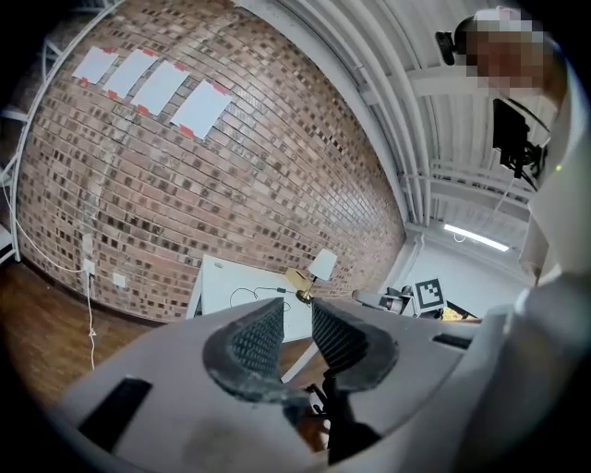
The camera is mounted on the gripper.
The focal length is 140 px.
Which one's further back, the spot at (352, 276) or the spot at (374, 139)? the spot at (352, 276)
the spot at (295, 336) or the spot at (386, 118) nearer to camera the spot at (295, 336)
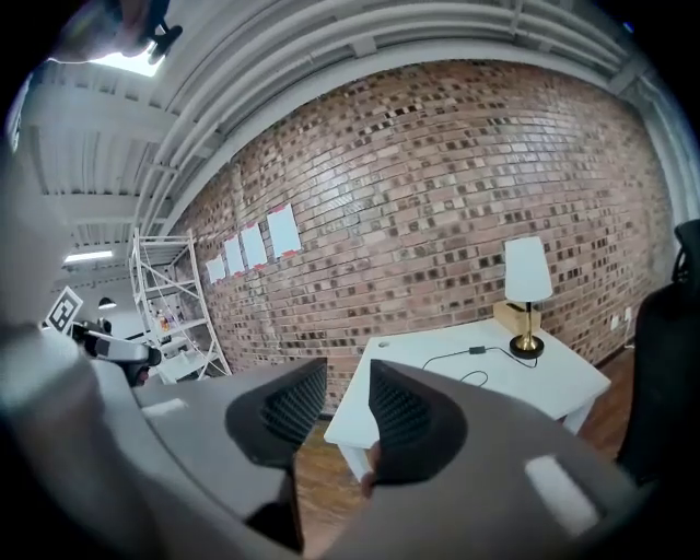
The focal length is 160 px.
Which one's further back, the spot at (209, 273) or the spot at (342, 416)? the spot at (209, 273)
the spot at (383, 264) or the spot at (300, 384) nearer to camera the spot at (300, 384)
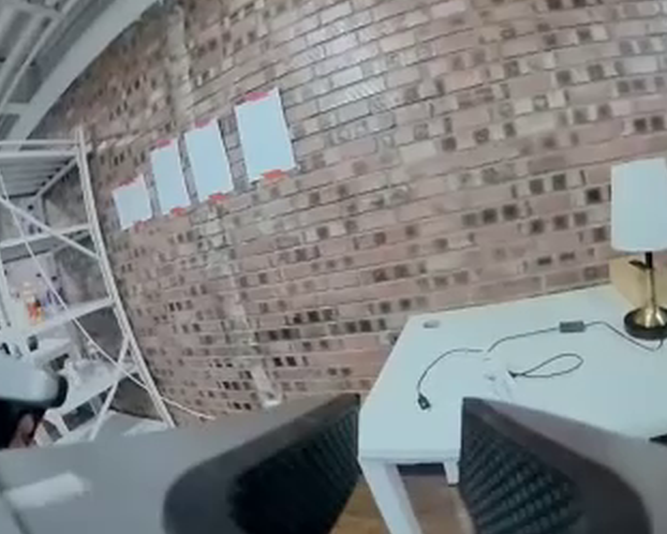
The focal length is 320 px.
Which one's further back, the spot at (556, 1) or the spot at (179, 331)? the spot at (179, 331)
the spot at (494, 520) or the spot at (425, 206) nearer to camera the spot at (494, 520)
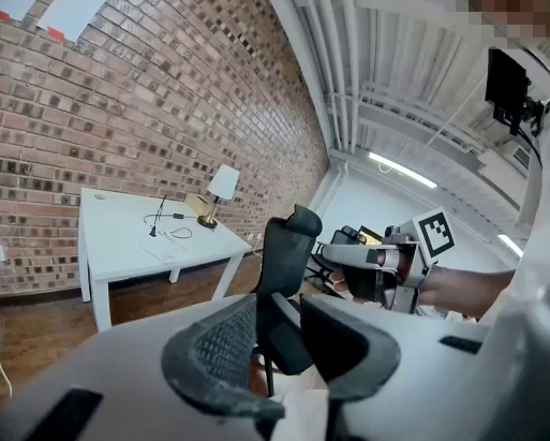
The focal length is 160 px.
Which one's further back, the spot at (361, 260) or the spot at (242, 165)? the spot at (242, 165)
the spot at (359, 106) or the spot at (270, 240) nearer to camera the spot at (270, 240)
